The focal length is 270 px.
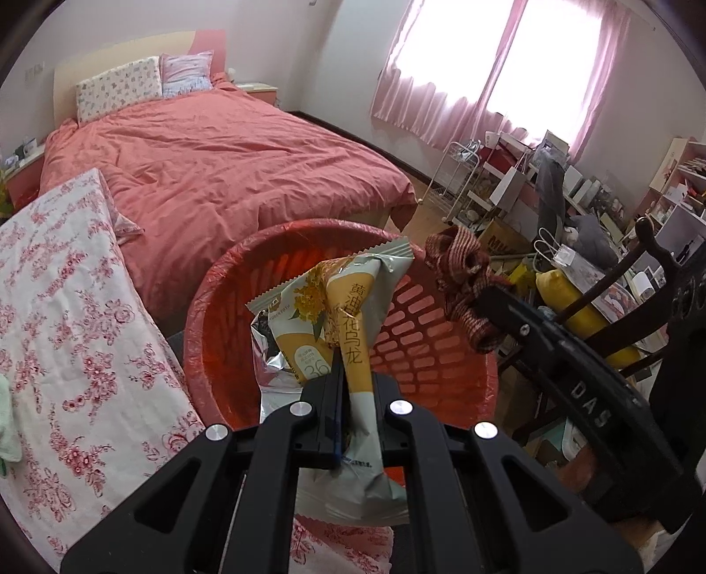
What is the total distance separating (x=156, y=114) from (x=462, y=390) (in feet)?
6.024

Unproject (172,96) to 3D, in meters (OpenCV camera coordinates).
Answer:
(-1.266, -1.349, 1.235)

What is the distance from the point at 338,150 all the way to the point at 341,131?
5.985 ft

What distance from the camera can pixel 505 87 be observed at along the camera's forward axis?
1.365 metres

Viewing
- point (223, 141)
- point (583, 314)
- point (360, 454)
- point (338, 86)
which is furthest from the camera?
point (338, 86)

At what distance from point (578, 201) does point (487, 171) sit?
2.239 feet

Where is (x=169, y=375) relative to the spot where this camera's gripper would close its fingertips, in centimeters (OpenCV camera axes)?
(-11.9, 2.2, 1.2)

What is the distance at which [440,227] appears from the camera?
1.828 metres

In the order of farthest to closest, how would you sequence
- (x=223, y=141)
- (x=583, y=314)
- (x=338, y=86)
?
(x=338, y=86) > (x=223, y=141) > (x=583, y=314)

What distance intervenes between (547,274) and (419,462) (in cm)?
95.0

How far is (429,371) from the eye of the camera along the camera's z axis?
1.044ft

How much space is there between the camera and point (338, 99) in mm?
2335

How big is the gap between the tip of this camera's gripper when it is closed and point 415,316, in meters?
0.219

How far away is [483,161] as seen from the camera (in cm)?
152.5

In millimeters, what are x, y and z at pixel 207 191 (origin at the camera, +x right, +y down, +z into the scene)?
(-397, -265, 640)

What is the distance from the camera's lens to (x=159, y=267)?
0.476 metres

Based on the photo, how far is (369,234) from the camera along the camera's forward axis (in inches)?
11.74

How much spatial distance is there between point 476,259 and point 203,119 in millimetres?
1497

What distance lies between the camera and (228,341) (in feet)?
0.791

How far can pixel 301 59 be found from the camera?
2130mm

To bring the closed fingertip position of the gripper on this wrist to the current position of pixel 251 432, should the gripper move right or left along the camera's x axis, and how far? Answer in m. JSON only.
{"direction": "left", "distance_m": 0.031}

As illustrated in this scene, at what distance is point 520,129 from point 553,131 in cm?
27.0

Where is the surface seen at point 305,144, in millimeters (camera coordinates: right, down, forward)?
(-195, -603, 1022)

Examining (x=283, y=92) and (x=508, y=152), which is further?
(x=283, y=92)

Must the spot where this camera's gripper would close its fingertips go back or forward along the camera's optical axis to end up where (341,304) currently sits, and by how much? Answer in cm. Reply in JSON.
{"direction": "back", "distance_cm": 2.8}

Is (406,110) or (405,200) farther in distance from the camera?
(406,110)

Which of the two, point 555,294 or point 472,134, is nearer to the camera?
point 555,294
